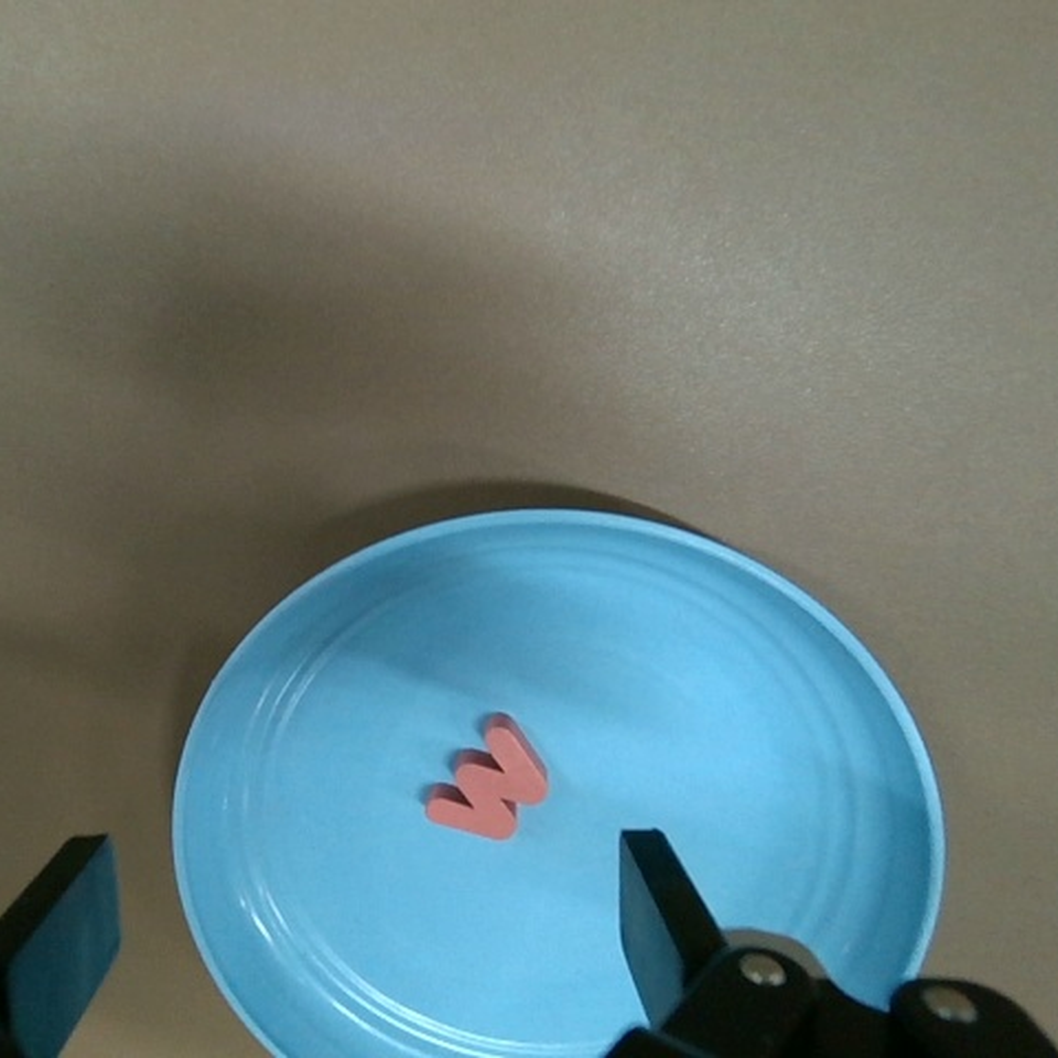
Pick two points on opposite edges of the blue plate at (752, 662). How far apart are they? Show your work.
True size ~ 18.7 cm
Edge pixels: (177, 784), (935, 784)
Size in the image = 935 - 177 = 758 px
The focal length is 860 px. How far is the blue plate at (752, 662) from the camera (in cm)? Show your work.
Depth = focal length * true size / size in the image = 860 * 18.7 / 758 = 21.2 cm
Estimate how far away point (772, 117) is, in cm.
19.0
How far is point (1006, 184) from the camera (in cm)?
18.9
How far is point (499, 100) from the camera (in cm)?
19.5
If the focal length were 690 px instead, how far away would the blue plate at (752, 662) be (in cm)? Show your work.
Depth = focal length * true size / size in the image = 690 * 18.7 / 758 = 17.0 cm
